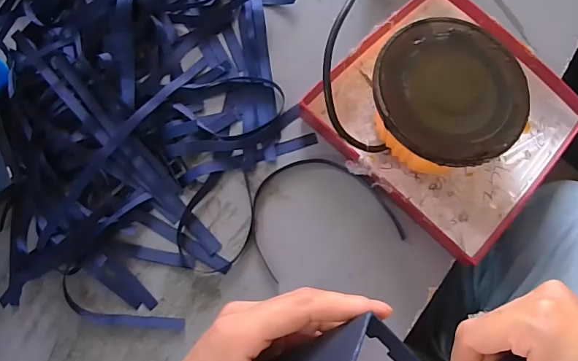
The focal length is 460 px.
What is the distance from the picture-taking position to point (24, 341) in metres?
0.343

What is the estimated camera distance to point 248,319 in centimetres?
20.0

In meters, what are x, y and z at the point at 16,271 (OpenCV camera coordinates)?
(-0.248, 0.071, 0.347)

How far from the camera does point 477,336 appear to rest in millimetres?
188

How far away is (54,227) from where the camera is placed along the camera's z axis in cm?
34.8

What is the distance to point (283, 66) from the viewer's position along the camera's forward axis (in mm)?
394

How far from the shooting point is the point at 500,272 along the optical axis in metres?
0.475

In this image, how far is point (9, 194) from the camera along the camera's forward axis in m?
0.363

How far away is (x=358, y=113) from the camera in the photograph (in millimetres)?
379

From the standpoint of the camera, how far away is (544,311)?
0.168 m

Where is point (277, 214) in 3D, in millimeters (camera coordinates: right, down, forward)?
(-10, 26, 360)

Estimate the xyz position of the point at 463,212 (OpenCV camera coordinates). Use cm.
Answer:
(14.4, 2.5, 35.5)
